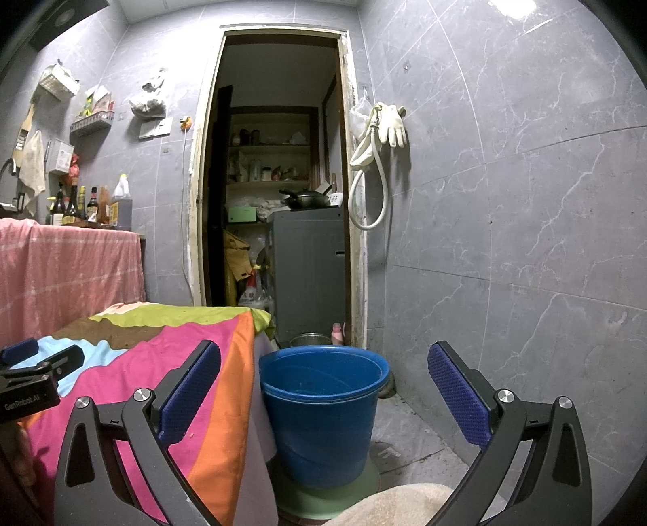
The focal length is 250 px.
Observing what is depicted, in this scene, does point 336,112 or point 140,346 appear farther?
point 336,112

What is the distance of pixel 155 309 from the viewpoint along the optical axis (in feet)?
1.721

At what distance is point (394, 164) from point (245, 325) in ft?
2.811

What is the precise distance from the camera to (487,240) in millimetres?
507

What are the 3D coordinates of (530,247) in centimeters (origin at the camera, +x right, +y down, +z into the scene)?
(43.7, -4.6, 38.0)

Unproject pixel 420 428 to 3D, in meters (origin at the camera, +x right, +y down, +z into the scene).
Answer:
(0.356, 0.568, 0.705)

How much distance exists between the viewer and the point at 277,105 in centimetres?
205.7

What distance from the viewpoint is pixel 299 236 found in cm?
136.9

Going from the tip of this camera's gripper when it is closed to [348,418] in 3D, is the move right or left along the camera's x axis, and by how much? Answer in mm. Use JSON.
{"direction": "right", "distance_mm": 44}

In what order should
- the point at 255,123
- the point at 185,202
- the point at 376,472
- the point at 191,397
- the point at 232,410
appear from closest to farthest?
the point at 191,397 < the point at 232,410 < the point at 376,472 < the point at 185,202 < the point at 255,123

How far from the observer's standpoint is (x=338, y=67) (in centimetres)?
103.9

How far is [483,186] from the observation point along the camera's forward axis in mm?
499

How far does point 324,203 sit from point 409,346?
3.526ft

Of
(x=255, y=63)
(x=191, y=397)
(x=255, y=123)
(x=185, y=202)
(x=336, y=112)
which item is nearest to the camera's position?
(x=191, y=397)

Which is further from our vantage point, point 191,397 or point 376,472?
point 376,472

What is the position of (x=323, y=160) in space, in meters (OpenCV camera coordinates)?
(0.020, -0.999, 2.116)

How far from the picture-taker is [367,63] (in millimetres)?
987

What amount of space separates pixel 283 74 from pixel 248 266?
1628 millimetres

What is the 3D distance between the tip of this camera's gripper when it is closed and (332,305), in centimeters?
132.2

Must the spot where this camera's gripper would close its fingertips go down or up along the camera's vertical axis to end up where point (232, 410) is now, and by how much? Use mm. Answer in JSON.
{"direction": "down", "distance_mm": 125}

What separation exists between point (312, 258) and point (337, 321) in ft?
1.310

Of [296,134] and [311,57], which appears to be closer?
[311,57]

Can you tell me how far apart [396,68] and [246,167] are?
1.680 metres

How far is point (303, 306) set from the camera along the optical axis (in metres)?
1.398

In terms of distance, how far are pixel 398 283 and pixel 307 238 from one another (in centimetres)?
60.9

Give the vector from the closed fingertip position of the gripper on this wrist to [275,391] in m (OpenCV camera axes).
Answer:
(-0.072, 0.154, 0.222)

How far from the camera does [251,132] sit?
2.077m
